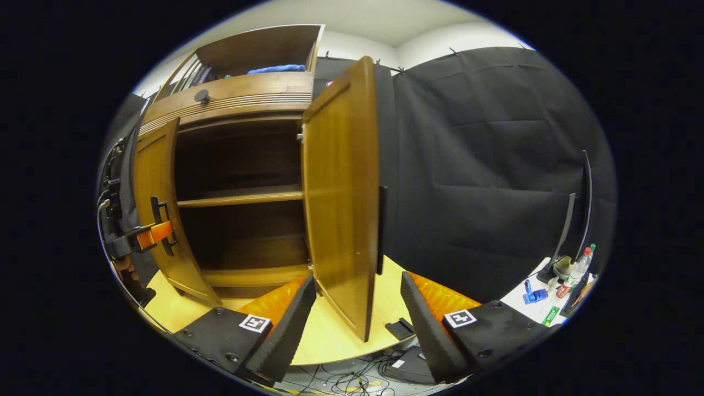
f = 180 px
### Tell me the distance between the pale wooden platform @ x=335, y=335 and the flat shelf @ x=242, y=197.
Approximately 49.6 cm.

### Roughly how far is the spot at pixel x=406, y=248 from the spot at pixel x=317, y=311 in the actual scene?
Approximately 86.9 cm.

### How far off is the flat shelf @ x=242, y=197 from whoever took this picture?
Approximately 38.8 cm.

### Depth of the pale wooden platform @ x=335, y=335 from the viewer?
Approximately 35.3 cm.

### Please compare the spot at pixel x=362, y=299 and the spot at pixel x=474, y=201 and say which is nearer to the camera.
The spot at pixel x=362, y=299.

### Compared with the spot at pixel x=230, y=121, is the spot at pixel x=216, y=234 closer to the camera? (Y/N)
N.

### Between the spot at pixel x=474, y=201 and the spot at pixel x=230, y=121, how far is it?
Approximately 107.3 cm.

